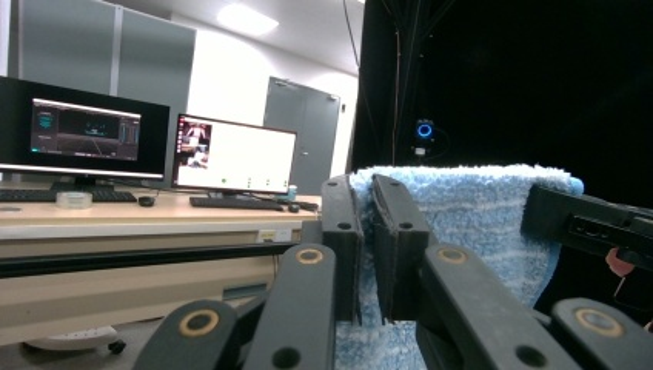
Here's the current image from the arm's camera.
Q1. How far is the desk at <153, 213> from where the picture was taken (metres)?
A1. 1.277 metres

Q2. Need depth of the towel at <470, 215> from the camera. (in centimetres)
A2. 14.6 centimetres

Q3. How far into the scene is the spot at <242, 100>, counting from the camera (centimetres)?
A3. 464.3 centimetres

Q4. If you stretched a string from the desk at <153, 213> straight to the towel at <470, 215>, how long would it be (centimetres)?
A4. 134.9 centimetres

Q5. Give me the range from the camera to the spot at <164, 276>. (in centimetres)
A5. 132.1 centimetres

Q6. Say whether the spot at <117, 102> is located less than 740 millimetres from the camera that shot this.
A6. no

